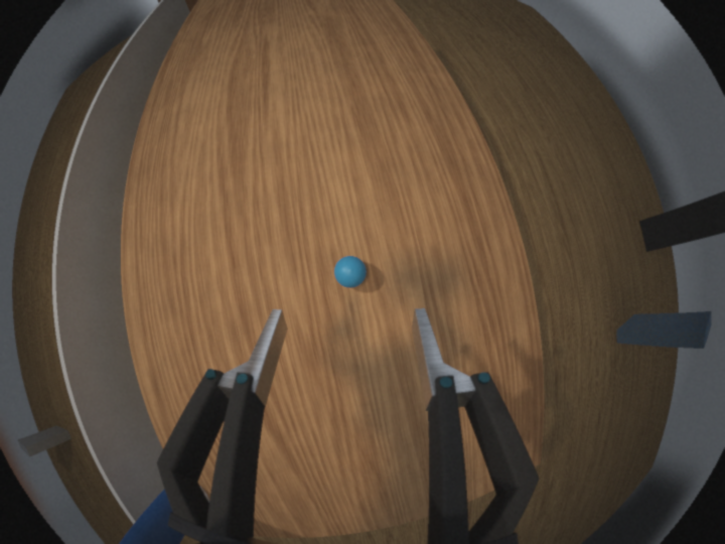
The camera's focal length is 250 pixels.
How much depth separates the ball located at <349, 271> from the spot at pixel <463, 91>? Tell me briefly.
1.078m behind.
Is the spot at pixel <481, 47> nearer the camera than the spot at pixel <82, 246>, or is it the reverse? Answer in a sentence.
The spot at pixel <82, 246> is closest.
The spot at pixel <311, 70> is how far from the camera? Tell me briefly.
Approximately 0.371m.
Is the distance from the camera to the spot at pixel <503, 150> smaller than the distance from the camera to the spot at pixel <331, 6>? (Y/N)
N.
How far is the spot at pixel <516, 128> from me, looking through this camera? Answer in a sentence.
It's 1.366m away.
